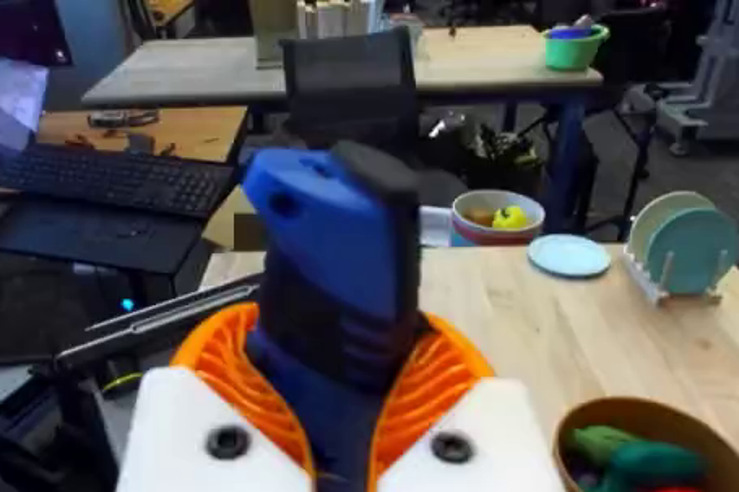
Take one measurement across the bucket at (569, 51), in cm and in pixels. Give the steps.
True span ≈ 17.4 cm
Edges: (546, 51), (597, 46)
Span in pixels = √((597 - 546)² + (51 - 46)²) = 51 px
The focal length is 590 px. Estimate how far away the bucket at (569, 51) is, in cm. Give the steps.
Depth = focal length · true span / span in pixels = 590 · 17.4 / 51 = 201.3 cm
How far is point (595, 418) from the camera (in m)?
0.507
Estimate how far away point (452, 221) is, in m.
1.004
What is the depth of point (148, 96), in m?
2.162
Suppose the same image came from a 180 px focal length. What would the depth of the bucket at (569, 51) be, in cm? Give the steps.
Depth = focal length · true span / span in pixels = 180 · 17.4 / 51 = 61.4 cm
